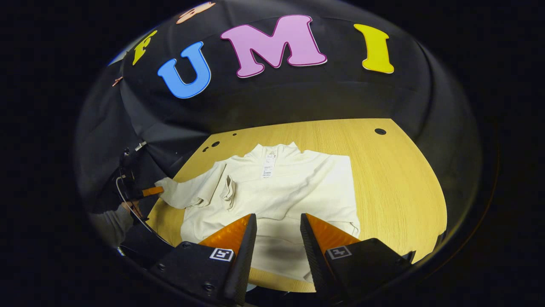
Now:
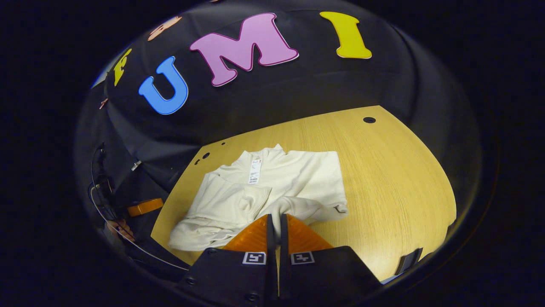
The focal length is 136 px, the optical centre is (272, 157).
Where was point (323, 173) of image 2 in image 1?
[336, 175]
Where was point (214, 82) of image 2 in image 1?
[240, 73]
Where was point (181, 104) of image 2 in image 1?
[200, 90]
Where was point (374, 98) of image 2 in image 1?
[387, 111]
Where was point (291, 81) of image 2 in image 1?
[314, 84]
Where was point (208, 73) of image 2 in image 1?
[235, 64]
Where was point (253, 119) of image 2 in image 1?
[270, 114]
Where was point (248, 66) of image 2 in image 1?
[276, 63]
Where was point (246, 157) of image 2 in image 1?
[260, 151]
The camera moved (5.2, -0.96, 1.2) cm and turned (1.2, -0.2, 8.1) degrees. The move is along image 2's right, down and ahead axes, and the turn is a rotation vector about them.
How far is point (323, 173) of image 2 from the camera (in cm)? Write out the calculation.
In image 1: (336, 175)
Lens distortion: too large to triangulate
Depth ~ 33.4 cm
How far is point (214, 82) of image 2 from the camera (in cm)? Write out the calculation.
In image 1: (240, 73)
Lens distortion: too large to triangulate
Depth ~ 44.9 cm
